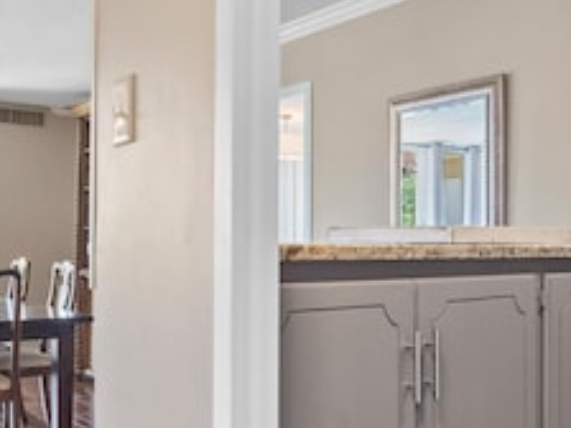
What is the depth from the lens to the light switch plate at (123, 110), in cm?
147.9
